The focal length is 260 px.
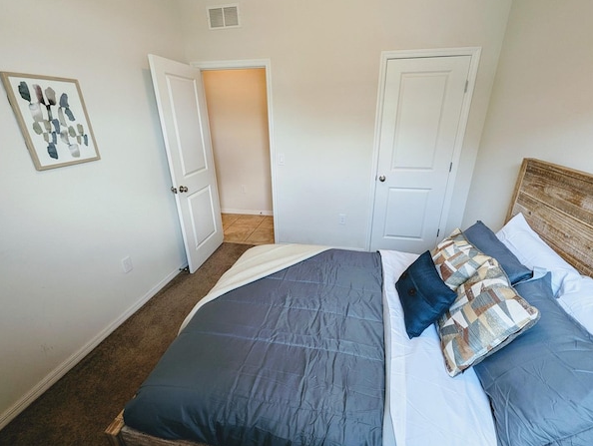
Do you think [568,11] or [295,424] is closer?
[295,424]

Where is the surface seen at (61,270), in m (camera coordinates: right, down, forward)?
(-1.47, 0.30, 1.65)

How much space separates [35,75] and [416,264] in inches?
91.7

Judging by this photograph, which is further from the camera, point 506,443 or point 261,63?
point 261,63

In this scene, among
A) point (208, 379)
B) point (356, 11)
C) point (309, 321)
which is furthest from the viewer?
point (356, 11)

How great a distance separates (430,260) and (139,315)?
224 centimetres

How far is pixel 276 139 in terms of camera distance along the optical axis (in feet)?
8.84

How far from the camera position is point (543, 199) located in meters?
1.42

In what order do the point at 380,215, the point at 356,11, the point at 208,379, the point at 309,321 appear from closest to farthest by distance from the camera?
the point at 208,379 < the point at 309,321 < the point at 356,11 < the point at 380,215

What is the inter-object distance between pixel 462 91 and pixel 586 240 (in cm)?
168

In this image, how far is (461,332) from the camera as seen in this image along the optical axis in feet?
3.28

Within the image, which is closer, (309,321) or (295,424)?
(295,424)

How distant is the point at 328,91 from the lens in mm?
2447

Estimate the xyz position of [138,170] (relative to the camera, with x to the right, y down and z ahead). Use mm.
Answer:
(-1299, -438, 2140)

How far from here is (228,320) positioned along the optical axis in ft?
4.23

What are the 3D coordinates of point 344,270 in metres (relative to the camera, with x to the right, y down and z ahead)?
(0.31, 0.30, 1.65)

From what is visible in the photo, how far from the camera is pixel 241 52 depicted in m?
2.46

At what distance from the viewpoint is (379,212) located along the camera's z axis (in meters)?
2.78

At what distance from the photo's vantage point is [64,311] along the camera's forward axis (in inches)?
66.8

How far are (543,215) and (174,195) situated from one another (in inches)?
110

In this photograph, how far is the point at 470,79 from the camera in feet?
7.15

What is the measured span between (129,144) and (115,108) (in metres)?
0.26

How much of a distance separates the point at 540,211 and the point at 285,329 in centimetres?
156
